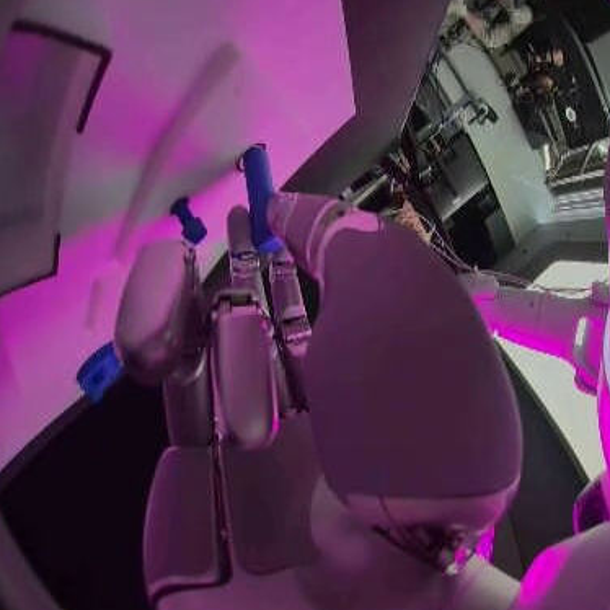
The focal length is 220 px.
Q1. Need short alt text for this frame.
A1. A robotic hand under magenta light reaches toward a blue cylinder on a pale surface.

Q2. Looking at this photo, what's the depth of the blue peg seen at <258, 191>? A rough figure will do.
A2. 5 in.

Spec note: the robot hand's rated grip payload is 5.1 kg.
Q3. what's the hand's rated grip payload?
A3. 5.1 kg

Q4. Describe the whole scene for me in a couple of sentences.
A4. A robot hand with thick, segmented fingers fills the middle of the view, next to a pale surface with a few blue parts, all tinted magenta. At the upper right, the background is a cluttered area with wires and dark equipment, and the camera view is tilted.

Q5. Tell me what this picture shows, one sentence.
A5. It's a close-up wrist view of a jointed robot hand with its fingers by a blue cylindrical part, with a cluttered room behind.

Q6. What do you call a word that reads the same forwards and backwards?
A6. It's called a palindrome.

